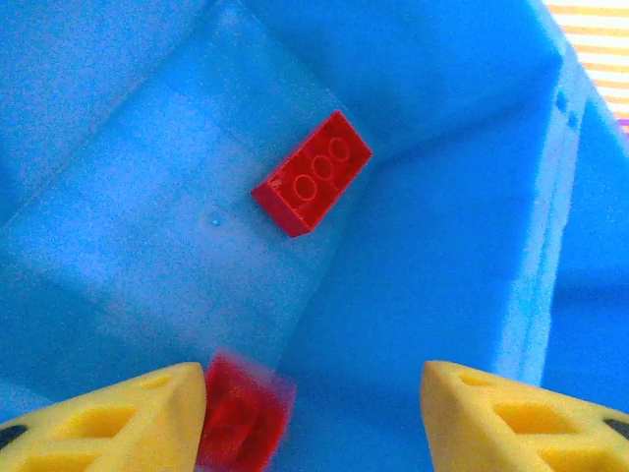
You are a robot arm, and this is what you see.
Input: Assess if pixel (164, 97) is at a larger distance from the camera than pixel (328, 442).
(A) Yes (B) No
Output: A
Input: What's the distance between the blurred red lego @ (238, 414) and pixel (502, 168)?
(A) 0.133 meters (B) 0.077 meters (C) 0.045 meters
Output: A
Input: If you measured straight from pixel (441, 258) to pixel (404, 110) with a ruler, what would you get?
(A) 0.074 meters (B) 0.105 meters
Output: B
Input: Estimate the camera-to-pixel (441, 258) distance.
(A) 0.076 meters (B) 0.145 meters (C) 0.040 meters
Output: B
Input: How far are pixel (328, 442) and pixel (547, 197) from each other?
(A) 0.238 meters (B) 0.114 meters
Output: B
